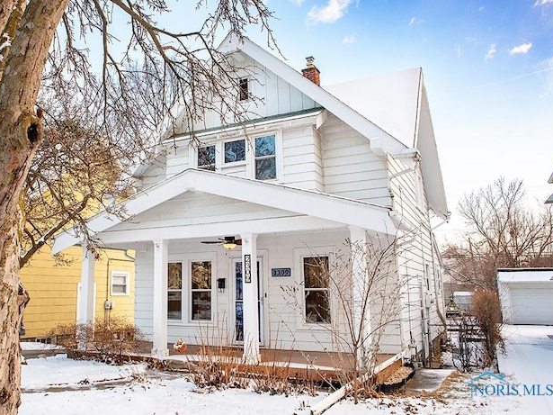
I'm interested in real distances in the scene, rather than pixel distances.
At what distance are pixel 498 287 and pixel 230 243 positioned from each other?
14811 millimetres

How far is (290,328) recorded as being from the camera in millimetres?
9687

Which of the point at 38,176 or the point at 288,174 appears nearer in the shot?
the point at 38,176

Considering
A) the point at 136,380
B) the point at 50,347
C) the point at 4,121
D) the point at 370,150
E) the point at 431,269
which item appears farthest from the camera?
the point at 431,269

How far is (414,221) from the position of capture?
12073 millimetres

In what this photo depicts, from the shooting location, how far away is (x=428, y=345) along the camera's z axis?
11.1 m

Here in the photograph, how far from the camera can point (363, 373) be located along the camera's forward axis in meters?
5.95

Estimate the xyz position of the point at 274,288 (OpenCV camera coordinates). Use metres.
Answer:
(-0.04, 1.92, 10.02)

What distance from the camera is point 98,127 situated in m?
8.79

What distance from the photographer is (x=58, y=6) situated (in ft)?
10.6

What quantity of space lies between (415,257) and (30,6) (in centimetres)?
1035

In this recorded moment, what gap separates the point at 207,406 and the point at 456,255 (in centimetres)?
3073

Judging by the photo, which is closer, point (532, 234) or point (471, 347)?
point (471, 347)

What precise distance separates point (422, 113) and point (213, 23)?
780cm

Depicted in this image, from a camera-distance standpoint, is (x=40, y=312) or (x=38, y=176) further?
(x=40, y=312)

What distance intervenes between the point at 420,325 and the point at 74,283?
12.5m

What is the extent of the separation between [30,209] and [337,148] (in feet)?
22.7

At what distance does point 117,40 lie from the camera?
6562mm

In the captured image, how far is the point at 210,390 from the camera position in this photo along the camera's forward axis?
6163 millimetres

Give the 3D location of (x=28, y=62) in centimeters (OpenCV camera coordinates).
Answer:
(-174, -101, 295)

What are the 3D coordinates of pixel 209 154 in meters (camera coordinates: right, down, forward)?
(-1.75, -1.40, 11.09)

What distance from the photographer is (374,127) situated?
8.77 m

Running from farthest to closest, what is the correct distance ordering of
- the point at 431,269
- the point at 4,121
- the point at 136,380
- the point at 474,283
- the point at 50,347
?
the point at 474,283 > the point at 431,269 > the point at 50,347 > the point at 136,380 > the point at 4,121
